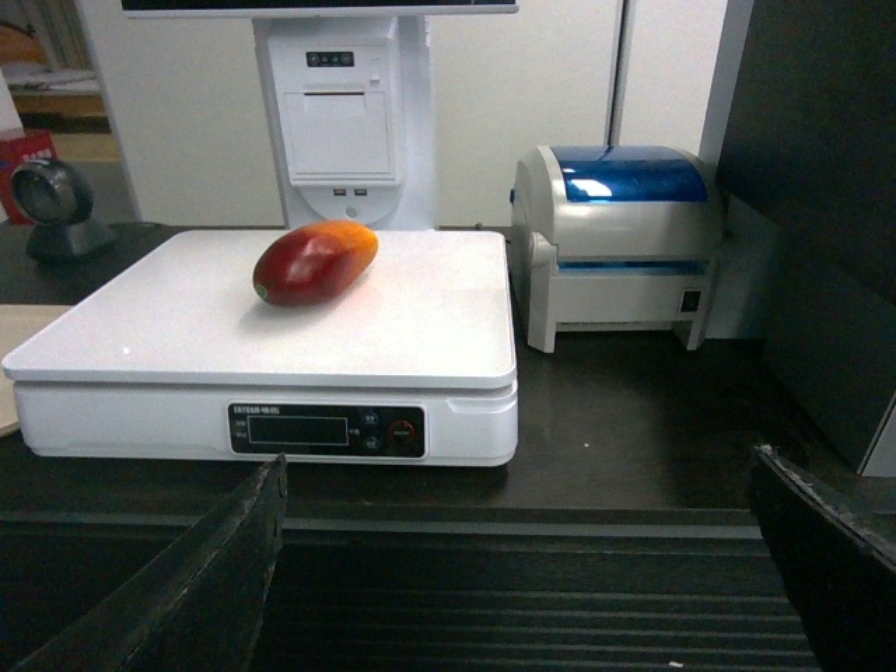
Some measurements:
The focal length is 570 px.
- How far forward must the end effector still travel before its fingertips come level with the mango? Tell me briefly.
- 31.7 centimeters.
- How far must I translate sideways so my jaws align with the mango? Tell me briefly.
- Looks like 11.9 centimeters left.
